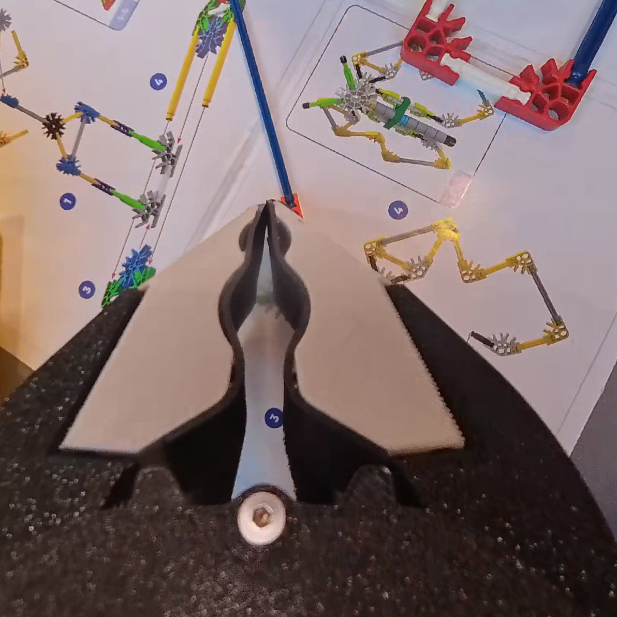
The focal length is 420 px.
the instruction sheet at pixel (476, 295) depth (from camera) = 15.3 cm
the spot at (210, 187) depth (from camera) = 15.1 cm
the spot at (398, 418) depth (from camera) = 7.3 cm
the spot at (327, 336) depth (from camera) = 8.7 cm
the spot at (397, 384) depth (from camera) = 7.9 cm
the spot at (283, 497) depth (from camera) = 5.9 cm
